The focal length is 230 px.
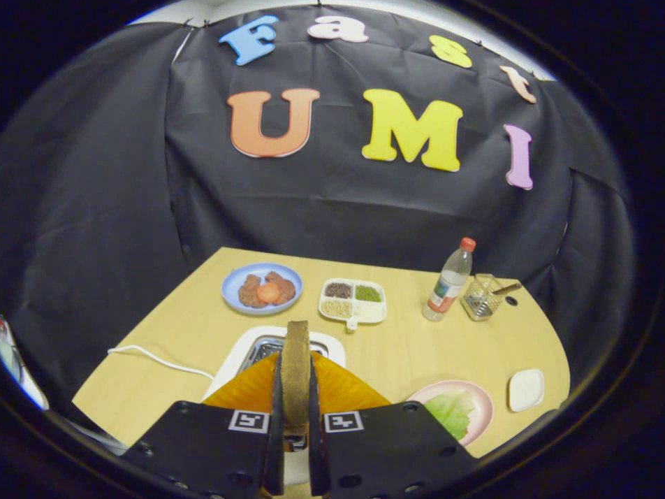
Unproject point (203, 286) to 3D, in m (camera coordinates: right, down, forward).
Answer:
(-0.342, 0.113, 0.525)

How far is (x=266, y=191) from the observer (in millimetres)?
723

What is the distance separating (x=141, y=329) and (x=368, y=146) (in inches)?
34.20

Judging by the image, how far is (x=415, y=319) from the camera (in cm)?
50.5

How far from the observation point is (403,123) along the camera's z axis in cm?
62.1

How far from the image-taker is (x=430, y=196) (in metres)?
0.726

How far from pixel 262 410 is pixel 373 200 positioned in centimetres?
74.4

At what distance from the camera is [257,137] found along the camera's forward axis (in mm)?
642

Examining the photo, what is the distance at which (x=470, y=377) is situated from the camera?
1.051 feet

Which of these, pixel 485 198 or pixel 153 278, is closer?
pixel 153 278

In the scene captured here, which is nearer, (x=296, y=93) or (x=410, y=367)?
(x=410, y=367)

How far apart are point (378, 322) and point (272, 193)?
1.864 ft

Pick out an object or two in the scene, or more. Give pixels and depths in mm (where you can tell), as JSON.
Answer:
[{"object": "greens", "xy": [452, 411]}, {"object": "pale wooden table", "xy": [403, 347], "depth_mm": 414}, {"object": "bread slice", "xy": [295, 369]}, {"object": "toaster", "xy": [270, 347]}, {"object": "plate", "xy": [483, 403]}]

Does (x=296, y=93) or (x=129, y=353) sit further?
(x=296, y=93)

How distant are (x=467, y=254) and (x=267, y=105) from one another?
78.3 cm

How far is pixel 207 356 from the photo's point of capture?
12.48 inches

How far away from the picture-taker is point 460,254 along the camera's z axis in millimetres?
423

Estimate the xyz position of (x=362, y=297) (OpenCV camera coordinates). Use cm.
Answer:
(7.8, 13.6, 55.0)
